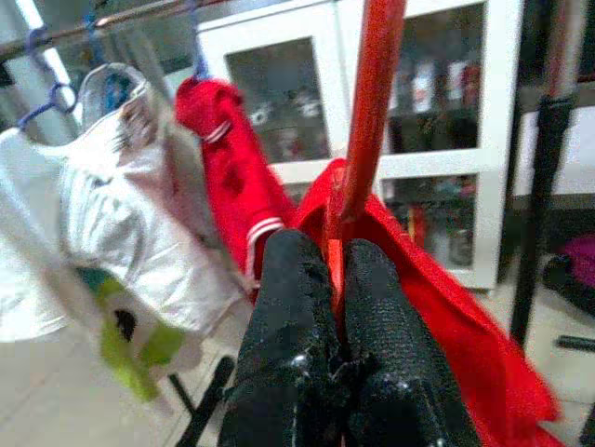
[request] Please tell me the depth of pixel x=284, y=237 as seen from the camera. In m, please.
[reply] 0.083 metres
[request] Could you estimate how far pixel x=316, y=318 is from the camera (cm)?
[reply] 6.2 centimetres
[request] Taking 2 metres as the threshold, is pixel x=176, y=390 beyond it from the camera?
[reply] no
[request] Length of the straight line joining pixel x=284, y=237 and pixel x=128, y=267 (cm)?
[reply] 44.1 centimetres
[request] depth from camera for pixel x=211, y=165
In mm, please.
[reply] 447 millimetres
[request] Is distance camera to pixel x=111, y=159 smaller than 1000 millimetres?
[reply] yes
